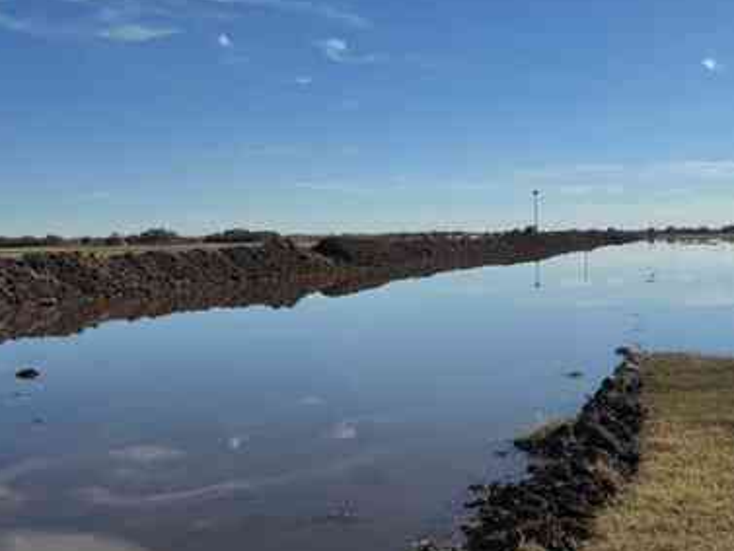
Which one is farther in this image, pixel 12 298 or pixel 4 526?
pixel 12 298

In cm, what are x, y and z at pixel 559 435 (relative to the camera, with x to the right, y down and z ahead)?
(390, 321, 1669)

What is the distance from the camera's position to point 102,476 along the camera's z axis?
16432 mm

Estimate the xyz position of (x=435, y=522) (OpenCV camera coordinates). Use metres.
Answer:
(1.06, 3.73, 12.76)

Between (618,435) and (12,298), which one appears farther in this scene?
(12,298)

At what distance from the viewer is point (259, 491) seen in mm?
14841

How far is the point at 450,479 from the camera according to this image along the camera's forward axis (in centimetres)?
1499

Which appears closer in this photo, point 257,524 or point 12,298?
point 257,524

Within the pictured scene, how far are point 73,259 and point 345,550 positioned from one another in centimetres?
5750

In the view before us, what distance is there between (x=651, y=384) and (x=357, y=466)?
28.7 feet

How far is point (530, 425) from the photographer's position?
736 inches

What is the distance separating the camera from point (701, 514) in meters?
10.4

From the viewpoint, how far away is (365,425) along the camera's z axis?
19455 millimetres

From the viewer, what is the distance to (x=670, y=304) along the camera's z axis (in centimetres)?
4429

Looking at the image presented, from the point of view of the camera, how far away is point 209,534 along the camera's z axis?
12905mm

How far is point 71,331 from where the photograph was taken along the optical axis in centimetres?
4046

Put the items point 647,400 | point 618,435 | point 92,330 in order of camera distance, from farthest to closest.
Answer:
point 92,330 > point 647,400 > point 618,435

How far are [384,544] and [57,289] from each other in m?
52.6

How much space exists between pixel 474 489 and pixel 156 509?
5169 millimetres

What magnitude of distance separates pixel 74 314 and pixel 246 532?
3903 cm

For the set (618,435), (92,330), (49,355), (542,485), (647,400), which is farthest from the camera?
(92,330)

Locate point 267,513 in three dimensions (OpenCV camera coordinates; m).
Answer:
(-1.51, 3.75, 13.70)

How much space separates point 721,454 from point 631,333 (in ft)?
67.9
